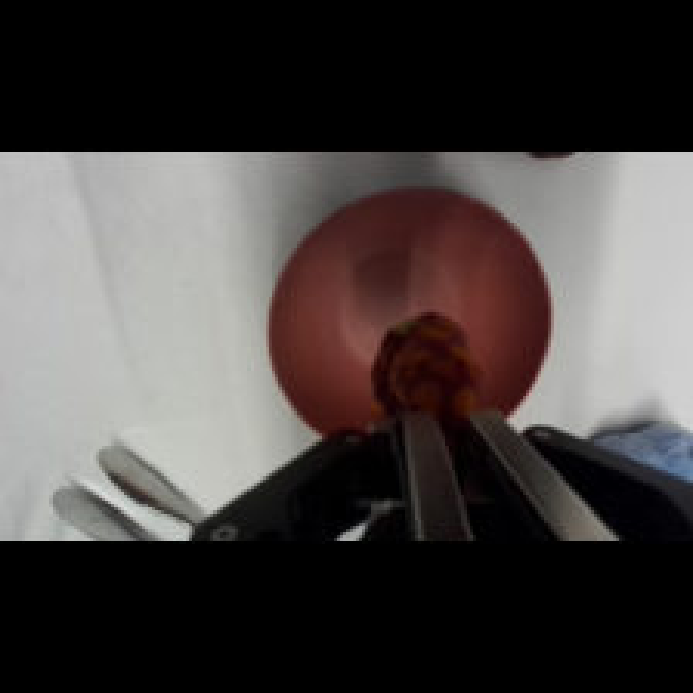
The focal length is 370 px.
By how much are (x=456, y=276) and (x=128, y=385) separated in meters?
0.269

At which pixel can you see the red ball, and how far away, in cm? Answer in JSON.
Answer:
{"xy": [422, 369], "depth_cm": 12.8}

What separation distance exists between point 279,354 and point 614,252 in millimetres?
249

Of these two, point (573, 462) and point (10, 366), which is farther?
point (10, 366)

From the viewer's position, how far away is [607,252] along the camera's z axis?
0.271 m

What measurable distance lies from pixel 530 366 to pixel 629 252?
12.4 centimetres

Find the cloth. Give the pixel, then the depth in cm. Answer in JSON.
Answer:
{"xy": [651, 450], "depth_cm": 27.8}

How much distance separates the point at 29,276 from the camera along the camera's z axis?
27.3cm

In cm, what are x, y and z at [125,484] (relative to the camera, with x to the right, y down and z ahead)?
(-18.1, 10.9, 30.5)

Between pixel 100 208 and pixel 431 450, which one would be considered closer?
pixel 431 450

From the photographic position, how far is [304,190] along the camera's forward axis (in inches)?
10.12

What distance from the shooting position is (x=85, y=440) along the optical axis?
31.4cm

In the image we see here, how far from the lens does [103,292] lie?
27.7 cm

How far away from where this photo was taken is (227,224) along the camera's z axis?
0.263m

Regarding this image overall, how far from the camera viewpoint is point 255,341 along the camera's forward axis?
0.290 metres

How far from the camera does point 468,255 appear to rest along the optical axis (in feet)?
0.829

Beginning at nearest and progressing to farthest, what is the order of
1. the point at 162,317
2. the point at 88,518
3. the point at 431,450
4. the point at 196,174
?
the point at 431,450, the point at 196,174, the point at 162,317, the point at 88,518

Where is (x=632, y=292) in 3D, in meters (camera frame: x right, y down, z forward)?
(0.213, -0.044, 0.280)

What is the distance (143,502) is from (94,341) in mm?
137
